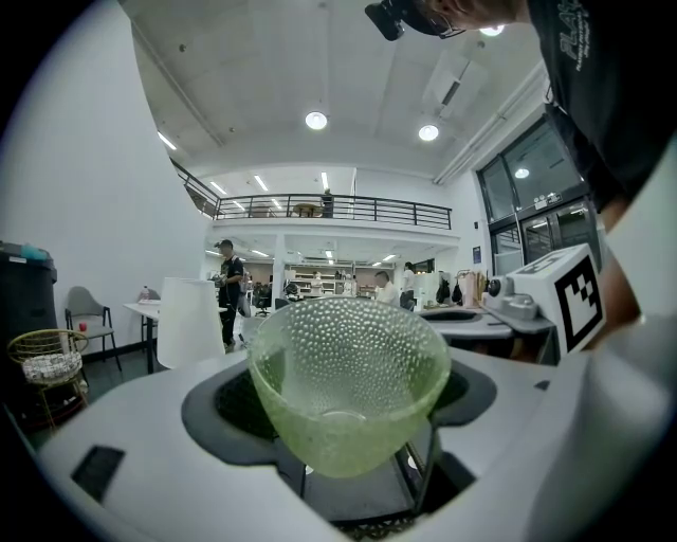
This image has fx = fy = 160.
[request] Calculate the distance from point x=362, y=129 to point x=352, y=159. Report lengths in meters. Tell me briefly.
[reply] Straight-line distance, point x=362, y=129 to point x=352, y=159: 0.99 metres.
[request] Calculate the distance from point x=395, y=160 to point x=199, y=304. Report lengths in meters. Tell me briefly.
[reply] Straight-line distance, point x=395, y=160 to point x=199, y=304: 5.93 metres.
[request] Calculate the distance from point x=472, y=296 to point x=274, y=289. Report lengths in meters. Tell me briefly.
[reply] Straight-line distance, point x=472, y=296 to point x=274, y=289: 5.02 metres.
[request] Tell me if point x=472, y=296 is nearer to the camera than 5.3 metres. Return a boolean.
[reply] true
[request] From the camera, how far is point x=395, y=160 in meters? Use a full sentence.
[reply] From where the picture was taken, point x=395, y=160 is about 4.46 metres away.
